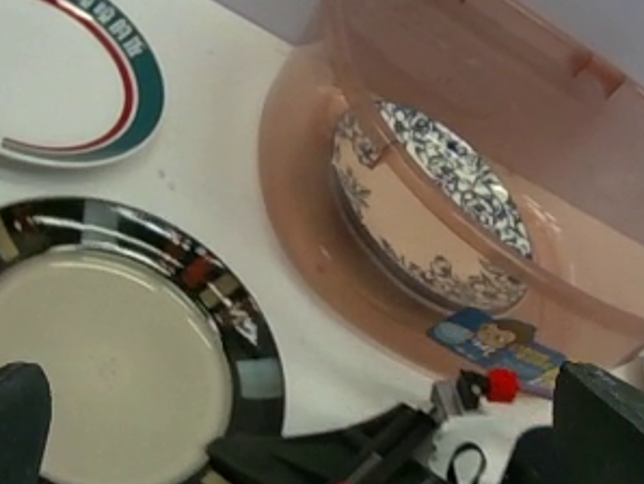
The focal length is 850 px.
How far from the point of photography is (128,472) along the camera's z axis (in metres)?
0.459

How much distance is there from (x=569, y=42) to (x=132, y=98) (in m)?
0.396

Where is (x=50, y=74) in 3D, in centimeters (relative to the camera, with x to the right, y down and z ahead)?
(-19.1, -11.8, 60.4)

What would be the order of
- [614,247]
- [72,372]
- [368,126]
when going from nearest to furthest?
[72,372] → [368,126] → [614,247]

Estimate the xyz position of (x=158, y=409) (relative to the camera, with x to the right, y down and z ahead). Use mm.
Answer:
(-96, 99, 494)

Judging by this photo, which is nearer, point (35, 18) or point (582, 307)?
point (582, 307)

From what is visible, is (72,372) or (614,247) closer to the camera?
(72,372)

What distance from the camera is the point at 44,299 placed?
1.629ft

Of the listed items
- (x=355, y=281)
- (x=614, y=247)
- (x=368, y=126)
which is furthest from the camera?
(x=614, y=247)

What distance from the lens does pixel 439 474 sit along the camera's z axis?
0.480 m

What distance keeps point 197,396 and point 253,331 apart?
0.057 meters

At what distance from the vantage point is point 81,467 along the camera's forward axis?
17.57 inches

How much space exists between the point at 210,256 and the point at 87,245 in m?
0.079

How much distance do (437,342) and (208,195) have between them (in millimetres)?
197

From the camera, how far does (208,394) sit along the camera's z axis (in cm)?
51.8

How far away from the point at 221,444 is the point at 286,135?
292mm

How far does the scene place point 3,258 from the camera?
1.598ft

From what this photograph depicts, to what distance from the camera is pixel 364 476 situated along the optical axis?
440 millimetres

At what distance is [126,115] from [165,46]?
0.105 m

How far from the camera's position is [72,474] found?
1.446 ft

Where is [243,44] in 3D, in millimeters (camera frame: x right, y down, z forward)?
(-69, -173, 754)

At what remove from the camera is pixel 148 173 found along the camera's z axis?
60.2 centimetres
